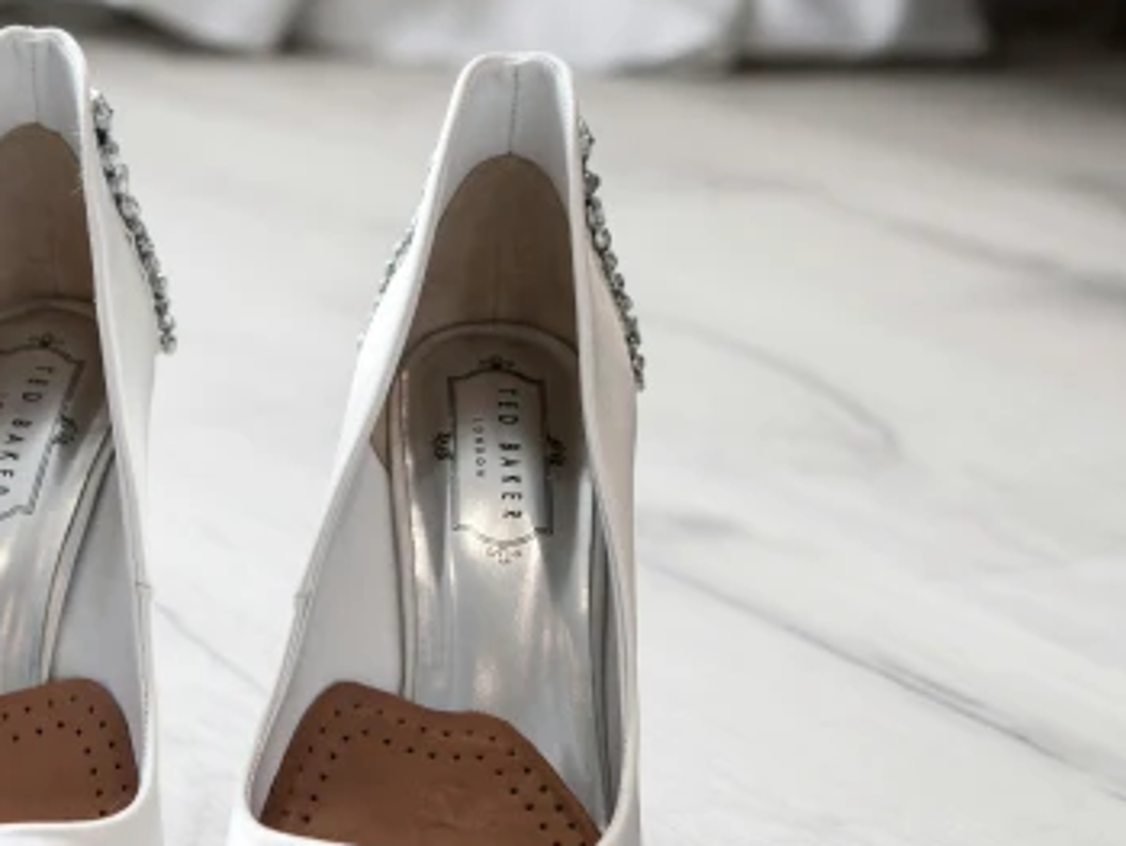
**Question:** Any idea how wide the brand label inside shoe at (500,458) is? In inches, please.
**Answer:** About 0.8 inches.

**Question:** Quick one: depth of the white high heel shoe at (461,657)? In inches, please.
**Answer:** About 34.6 inches.

